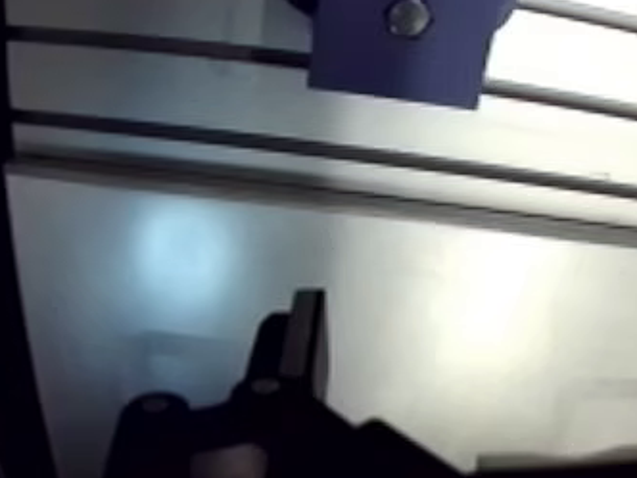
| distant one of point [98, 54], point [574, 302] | point [574, 302] |
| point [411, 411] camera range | 49.8 cm |
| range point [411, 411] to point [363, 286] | 11.4 cm |
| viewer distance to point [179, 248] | 42.8 cm |
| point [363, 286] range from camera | 44.1 cm |
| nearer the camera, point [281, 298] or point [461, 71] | point [461, 71] |
